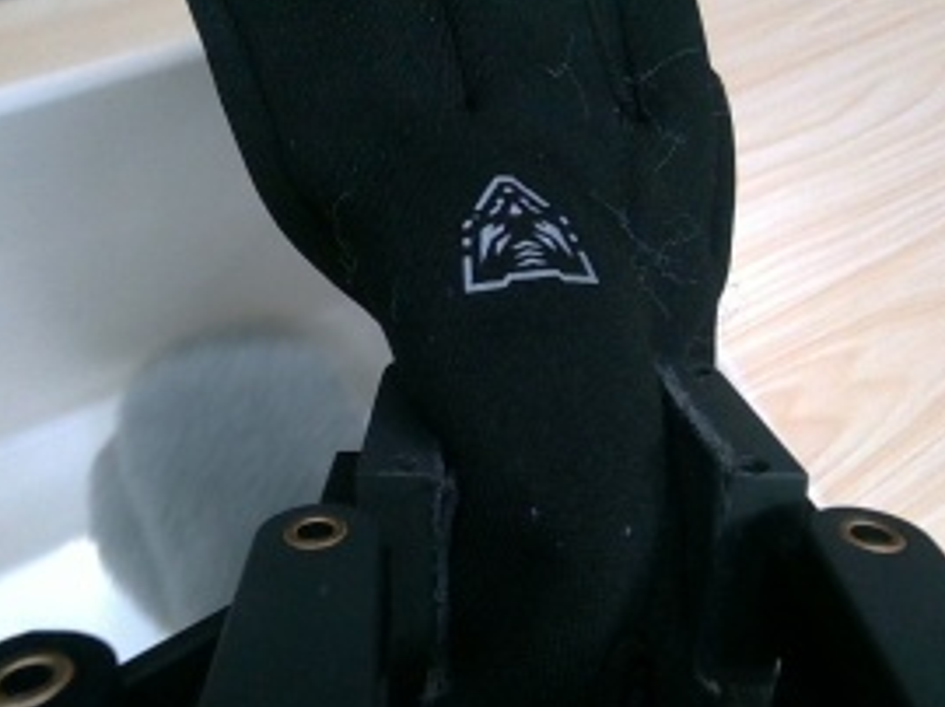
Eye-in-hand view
Prompt: gripper aperture needed for the small white emblem @ 533,239?
Response: 13 mm

Prompt: Compute the norm of the vector from the small white emblem @ 533,239 to the glove @ 533,418.
Response: 21 mm

